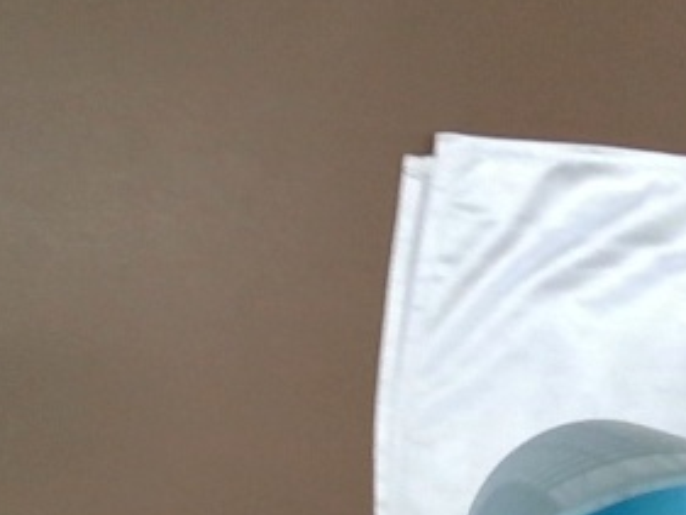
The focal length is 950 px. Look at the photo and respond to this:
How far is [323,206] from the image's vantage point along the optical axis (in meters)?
0.574

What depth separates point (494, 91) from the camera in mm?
568

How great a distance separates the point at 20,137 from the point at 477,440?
1.049ft

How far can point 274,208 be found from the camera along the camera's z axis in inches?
22.68

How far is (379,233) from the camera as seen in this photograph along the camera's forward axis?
57.1cm

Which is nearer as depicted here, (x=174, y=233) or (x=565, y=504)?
(x=565, y=504)

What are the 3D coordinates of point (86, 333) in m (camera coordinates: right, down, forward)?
(-0.146, 0.045, 0.582)

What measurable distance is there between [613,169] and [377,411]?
20.4cm

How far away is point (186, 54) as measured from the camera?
583 millimetres

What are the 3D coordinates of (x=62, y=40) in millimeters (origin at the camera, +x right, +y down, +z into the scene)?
(-159, -125, 588)

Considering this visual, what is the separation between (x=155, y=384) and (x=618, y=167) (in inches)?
12.00

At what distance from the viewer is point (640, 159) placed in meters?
0.558

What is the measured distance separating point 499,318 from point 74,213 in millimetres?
256

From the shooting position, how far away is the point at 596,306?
55.8 centimetres

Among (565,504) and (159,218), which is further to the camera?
(159,218)

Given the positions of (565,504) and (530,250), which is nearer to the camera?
(565,504)

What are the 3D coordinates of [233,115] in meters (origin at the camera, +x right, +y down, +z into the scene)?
(-0.062, -0.083, 0.579)

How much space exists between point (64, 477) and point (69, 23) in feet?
0.868

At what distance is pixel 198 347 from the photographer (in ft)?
1.893

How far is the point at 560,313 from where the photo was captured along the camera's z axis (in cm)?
56.0

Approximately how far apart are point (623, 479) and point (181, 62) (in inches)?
19.43
